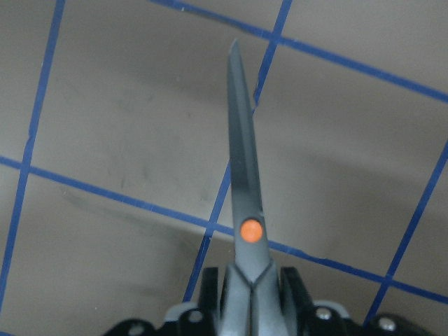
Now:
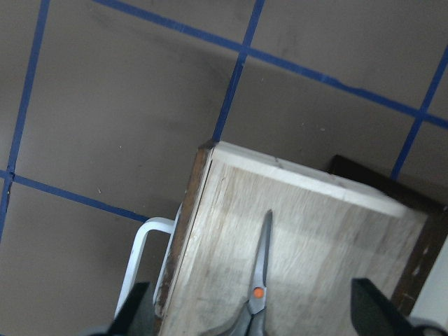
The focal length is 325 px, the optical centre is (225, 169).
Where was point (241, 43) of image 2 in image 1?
[207, 220]
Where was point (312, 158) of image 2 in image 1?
hidden
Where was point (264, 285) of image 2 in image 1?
out of view
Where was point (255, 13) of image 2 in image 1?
[220, 194]
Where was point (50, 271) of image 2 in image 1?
out of view
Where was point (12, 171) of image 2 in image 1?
out of view
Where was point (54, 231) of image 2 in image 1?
out of view
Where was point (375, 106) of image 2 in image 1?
[340, 274]
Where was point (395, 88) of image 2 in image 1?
[359, 258]
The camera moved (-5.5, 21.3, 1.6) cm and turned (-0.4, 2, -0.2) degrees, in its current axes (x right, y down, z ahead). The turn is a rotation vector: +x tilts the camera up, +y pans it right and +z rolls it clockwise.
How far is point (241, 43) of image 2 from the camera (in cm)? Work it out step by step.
Same point in image 1: (207, 220)
Lens distortion: small
Without the rotation = (207, 220) rotated by (0.4, -2, 0.2) degrees = (195, 218)
Parallax in y = 218 - 43 = 175 px
Pixels from centre = 218 - 169 = 49 px
Depth = (focal length × move down - pixels from centre × move ahead) / parallax = (325 × 21.3 - 49 × 1.6) / 175 = (6922.5 - 78.4) / 175 = 6844.1 / 175 = 39.1 cm
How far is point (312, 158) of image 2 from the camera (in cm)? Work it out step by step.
Same point in image 1: hidden, so can't triangulate
Depth by eye ≈ 42.2 cm
